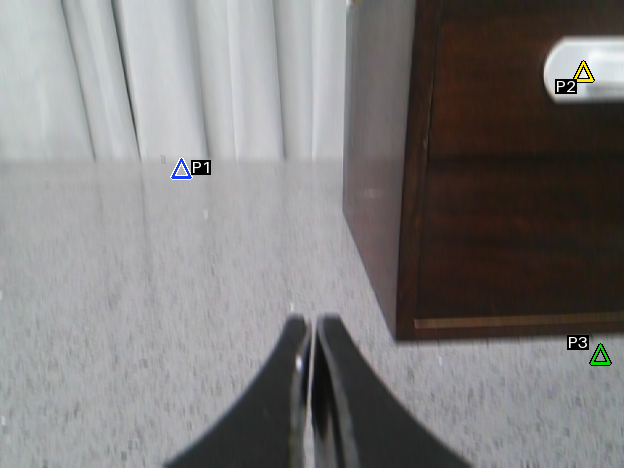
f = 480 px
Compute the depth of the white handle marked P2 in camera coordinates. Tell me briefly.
I'd say 240 mm.
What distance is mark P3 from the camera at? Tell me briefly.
Estimated at 283 mm.
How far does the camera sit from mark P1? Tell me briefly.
Estimated at 707 mm.
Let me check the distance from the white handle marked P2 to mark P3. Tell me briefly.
Somewhere around 162 mm.
